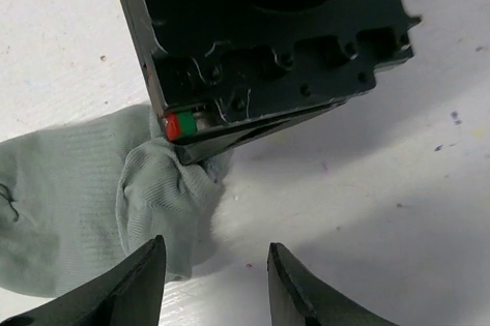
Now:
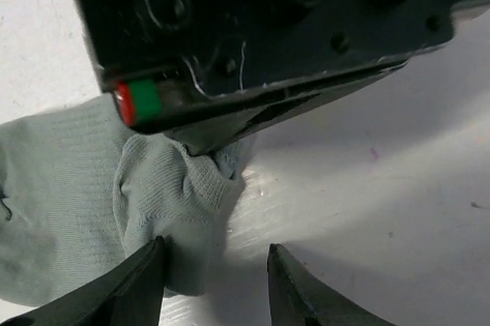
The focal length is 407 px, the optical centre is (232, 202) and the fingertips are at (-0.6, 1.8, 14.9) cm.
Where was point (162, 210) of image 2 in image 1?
[158, 210]
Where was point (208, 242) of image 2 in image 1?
[195, 237]
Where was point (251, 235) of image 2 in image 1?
[229, 232]
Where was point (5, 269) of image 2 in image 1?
[14, 263]
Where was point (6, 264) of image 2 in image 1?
[15, 258]
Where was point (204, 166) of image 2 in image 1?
[195, 172]
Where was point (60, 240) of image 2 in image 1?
[63, 237]
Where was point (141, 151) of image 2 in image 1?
[141, 161]
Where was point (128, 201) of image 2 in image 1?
[129, 201]
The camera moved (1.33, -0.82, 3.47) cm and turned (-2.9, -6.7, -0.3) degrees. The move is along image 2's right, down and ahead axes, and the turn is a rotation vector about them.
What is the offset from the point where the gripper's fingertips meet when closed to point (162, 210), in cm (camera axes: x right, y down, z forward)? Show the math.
In image 1: (158, 210)
Lens distortion: small
Without the rotation = (158, 210) rotated by (2.9, 6.7, 0.3) degrees = (206, 189)
Parallax in x = 206 − 162 = 44 px
Pixels from centre = 206 − 232 = -26 px
Depth = (focal length × move right − pixels from centre × move ahead) ÷ parallax = (407 × 1.33 − (-26) × 3.47) ÷ 44 = (541.31 − (-90.22)) ÷ 44 = 631.53 ÷ 44 = 14.4 cm
Right of the camera = (x − centre x) × depth ÷ focal length = (162 − 232) × 14.4 ÷ 407 = -2.5 cm
Down from the camera = (y − centre y) × depth ÷ focal length = (210 − 202) × 14.4 ÷ 407 = 0.3 cm
From the fingertips = (right, down, depth) − fingertips = (-2.5, 0.3, 14.4) − (-0.6, 1.8, 14.9) = (-1.9, -1.5, -0.5) cm
Between the fingers? maybe
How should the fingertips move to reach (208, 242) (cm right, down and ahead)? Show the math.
In image 1: (195, 237)
Lens distortion: small
Without the rotation = (195, 237) rotated by (2.9, 6.7, 0.3) degrees = (243, 216)
Parallax in x = 243 − 208 = 35 px
Pixels from centre = 243 − 232 = 11 px
Depth = (focal length × move right − pixels from centre × move ahead) ÷ parallax = (407 × 1.33 − 11 × 3.47) ÷ 35 = (541.31 − 38.17) ÷ 35 = 503.14 ÷ 35 = 14.4 cm
Right of the camera = (x − centre x) × depth ÷ focal length = (208 − 232) × 14.4 ÷ 407 = -0.8 cm
Down from the camera = (y − centre y) × depth ÷ focal length = (242 − 202) × 14.4 ÷ 407 = 1.4 cm
From the fingertips = (right, down, depth) − fingertips = (-0.8, 1.4, 14.4) − (-0.6, 1.8, 14.9) = (-0.2, -0.4, -0.5) cm
Between the fingers? yes
